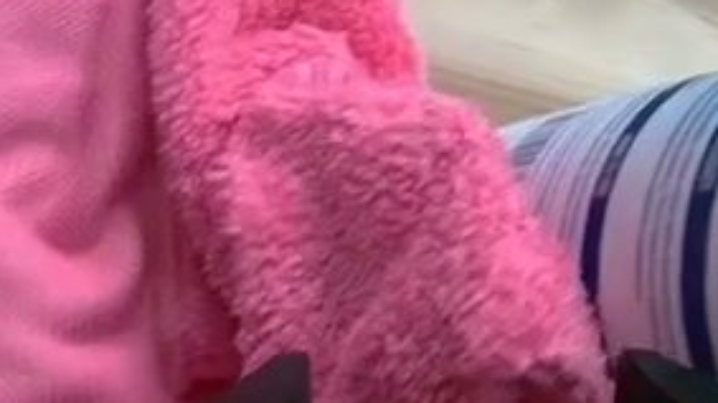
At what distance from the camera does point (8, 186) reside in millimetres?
170

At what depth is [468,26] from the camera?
21.6 centimetres

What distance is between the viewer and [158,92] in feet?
0.563

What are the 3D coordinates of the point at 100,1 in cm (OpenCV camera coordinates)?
(-5.4, -4.2, 18.0)

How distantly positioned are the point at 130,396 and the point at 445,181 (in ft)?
0.273

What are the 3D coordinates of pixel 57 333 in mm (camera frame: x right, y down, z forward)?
(-62, 27, 171)

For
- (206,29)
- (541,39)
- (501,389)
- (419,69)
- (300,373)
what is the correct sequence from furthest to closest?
(541,39) → (419,69) → (206,29) → (501,389) → (300,373)

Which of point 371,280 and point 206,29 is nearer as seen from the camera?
point 371,280

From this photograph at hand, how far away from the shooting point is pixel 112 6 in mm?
179

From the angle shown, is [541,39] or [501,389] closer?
[501,389]

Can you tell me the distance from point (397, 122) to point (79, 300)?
77mm

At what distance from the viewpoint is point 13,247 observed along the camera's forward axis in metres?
0.169

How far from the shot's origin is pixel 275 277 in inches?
6.03

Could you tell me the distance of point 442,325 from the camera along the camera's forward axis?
0.414 ft

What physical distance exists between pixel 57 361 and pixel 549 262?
0.334 ft

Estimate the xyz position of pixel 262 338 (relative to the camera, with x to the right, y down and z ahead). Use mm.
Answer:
(-17, 25, 151)

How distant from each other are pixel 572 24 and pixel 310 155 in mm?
109

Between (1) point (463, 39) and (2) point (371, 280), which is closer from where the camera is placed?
(2) point (371, 280)

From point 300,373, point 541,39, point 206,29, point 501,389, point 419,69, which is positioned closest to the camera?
point 300,373

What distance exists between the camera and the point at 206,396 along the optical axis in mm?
178

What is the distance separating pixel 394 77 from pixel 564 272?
0.075 m

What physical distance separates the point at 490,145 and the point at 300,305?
0.146 ft

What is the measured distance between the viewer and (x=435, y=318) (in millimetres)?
127
